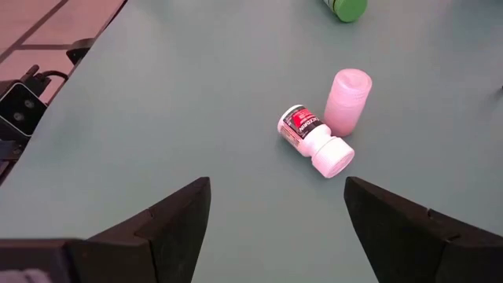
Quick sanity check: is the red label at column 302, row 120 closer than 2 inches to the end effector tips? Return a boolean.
False
